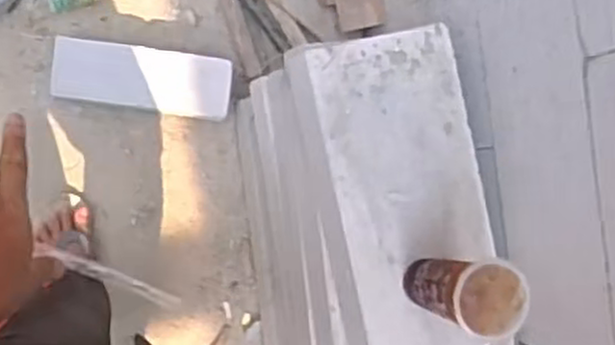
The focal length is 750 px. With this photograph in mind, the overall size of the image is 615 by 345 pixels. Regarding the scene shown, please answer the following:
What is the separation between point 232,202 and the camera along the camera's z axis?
1371 millimetres

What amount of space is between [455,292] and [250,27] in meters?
0.704

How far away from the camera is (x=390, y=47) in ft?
3.173

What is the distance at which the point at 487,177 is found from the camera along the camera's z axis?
105.7cm

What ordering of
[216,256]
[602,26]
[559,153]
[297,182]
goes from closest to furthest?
[602,26], [559,153], [297,182], [216,256]

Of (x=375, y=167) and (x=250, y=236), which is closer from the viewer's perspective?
(x=375, y=167)

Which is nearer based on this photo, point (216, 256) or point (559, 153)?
point (559, 153)

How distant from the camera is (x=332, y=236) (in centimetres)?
97.7

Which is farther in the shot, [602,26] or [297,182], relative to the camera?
[297,182]

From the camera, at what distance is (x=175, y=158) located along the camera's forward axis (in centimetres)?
133.2

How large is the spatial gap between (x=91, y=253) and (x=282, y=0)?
0.559m

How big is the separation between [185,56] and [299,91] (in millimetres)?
348

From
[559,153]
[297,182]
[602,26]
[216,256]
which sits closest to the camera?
[602,26]

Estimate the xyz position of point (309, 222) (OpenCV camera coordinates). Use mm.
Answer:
(1, 70, 1046)

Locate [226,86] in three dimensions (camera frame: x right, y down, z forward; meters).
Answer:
(-0.139, -0.148, 1.274)

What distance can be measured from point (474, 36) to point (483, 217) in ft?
0.818

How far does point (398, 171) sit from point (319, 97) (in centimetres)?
13.9

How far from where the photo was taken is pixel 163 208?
132.9 cm

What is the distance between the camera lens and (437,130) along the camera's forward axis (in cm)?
99.2

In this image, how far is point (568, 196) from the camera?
90.4 centimetres

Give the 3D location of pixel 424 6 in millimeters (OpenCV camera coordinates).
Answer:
(182, -262, 1217)

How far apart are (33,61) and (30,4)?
0.097 meters

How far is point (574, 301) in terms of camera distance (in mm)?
928
